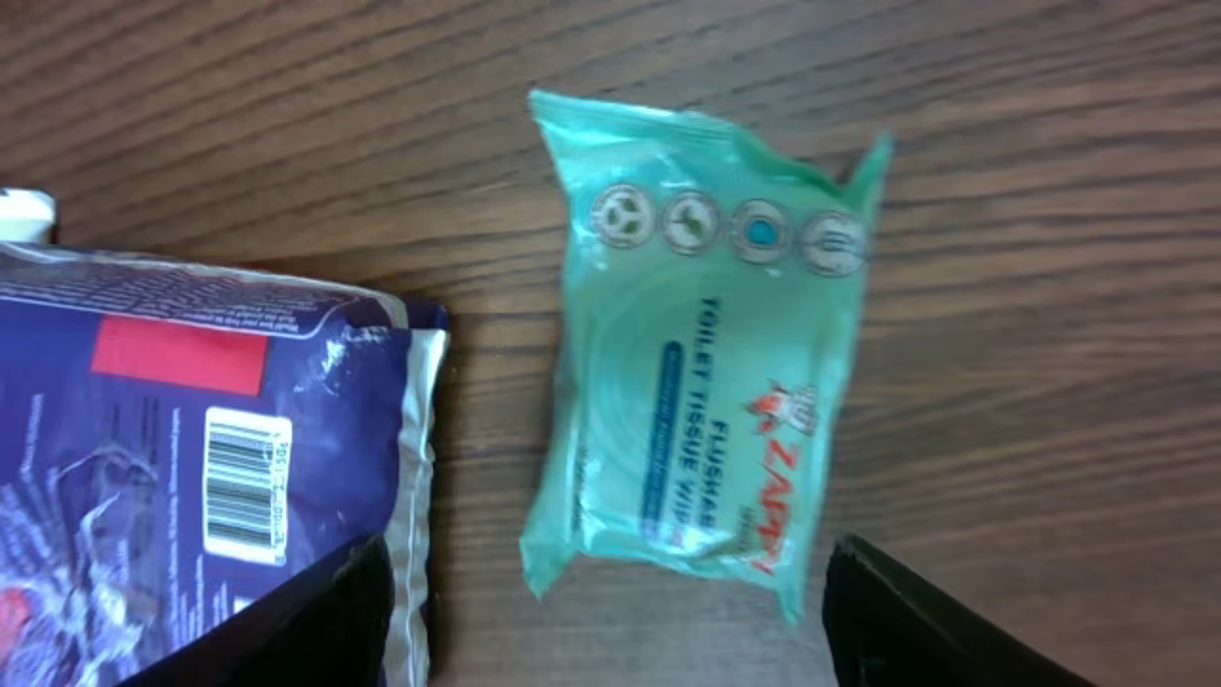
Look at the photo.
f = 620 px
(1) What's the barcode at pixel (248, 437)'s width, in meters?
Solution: 0.018 meters
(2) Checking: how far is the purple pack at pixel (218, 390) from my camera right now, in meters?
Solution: 0.126 meters
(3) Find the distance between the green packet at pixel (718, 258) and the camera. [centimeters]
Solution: 13.7 centimeters
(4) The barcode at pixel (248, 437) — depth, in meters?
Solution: 0.126 meters
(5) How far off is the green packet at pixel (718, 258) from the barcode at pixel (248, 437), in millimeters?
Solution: 106 millimeters
